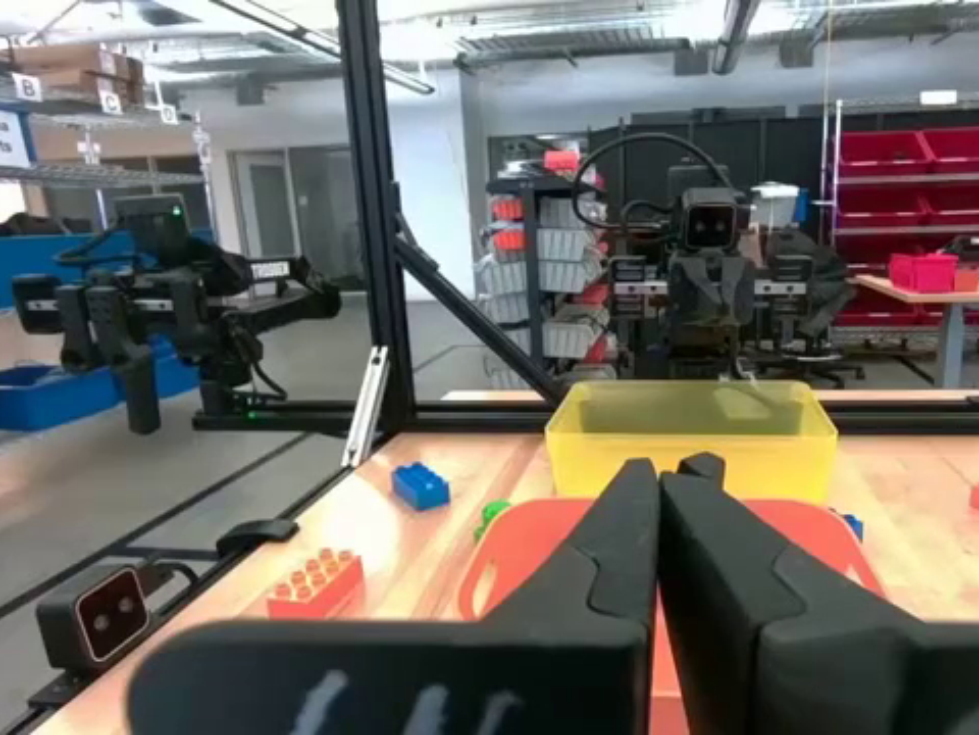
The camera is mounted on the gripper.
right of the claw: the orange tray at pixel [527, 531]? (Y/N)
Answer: N.
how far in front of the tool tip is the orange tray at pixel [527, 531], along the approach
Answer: ~24.9 centimetres.
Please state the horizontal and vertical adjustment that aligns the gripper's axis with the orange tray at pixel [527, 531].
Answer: 4.6 centimetres left, then 17.9 centimetres down.
